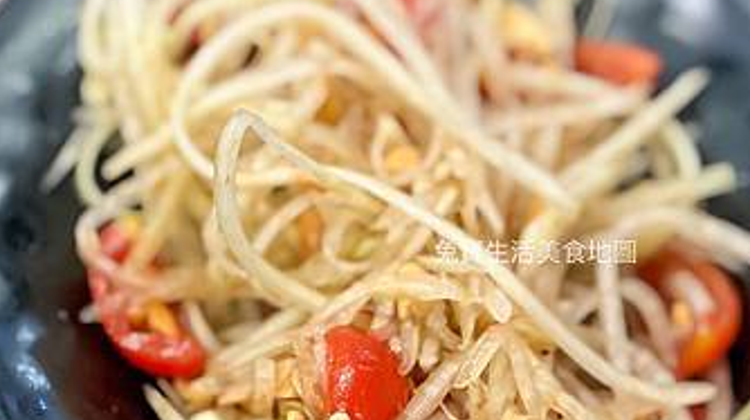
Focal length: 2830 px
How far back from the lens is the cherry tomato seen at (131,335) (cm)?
50.3 centimeters
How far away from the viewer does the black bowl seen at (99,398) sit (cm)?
49.2 centimeters
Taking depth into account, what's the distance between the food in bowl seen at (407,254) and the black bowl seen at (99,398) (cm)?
5.9 centimeters
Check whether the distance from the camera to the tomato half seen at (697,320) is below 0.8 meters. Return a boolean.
true
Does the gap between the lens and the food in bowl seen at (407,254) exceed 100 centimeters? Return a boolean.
false
